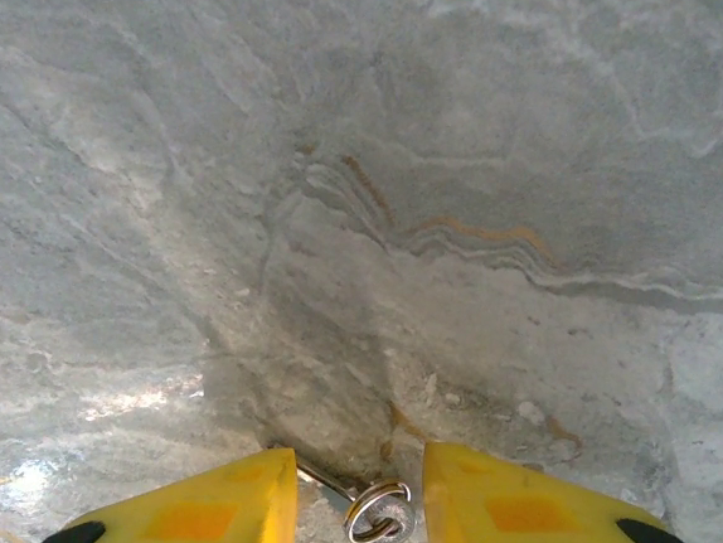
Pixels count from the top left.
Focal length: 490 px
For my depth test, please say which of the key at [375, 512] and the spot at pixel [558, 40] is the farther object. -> The key at [375, 512]
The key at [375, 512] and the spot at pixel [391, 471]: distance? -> 10 mm
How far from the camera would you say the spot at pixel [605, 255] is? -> 86 mm
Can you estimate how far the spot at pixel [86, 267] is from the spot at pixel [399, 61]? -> 63 mm
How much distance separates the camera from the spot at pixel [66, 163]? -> 80 mm
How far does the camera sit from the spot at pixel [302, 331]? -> 89 mm
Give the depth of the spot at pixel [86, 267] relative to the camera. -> 84 mm
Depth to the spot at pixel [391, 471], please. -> 98 mm
